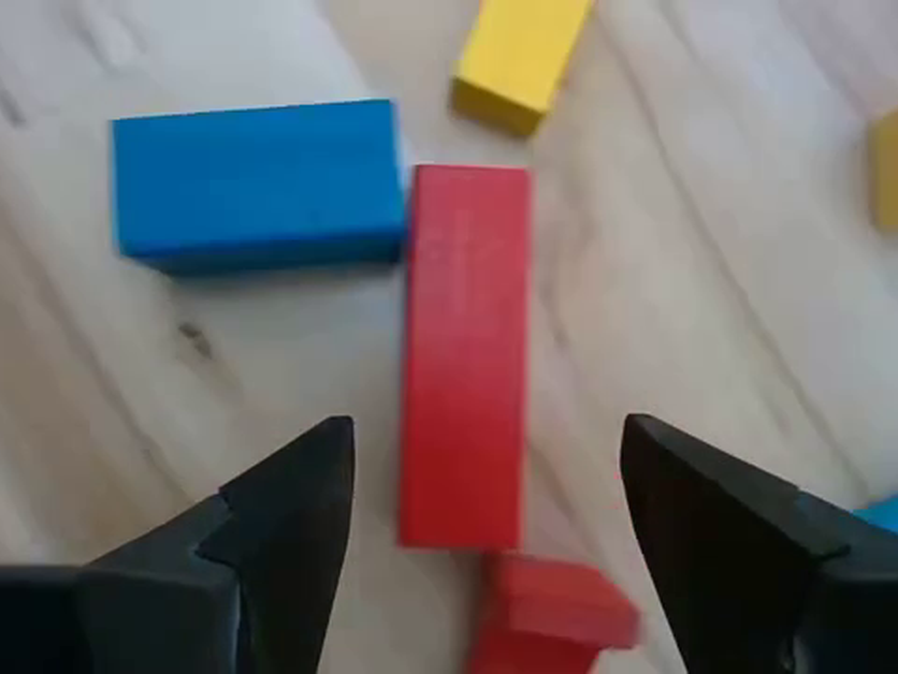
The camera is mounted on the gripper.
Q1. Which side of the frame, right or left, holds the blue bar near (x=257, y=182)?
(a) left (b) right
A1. a

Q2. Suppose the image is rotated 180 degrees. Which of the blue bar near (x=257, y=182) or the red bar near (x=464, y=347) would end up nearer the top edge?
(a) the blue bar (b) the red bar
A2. b

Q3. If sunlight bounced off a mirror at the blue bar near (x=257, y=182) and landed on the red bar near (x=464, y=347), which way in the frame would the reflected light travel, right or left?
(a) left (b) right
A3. b

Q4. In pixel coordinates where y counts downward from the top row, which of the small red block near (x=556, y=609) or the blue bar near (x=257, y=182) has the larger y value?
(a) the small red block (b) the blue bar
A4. a

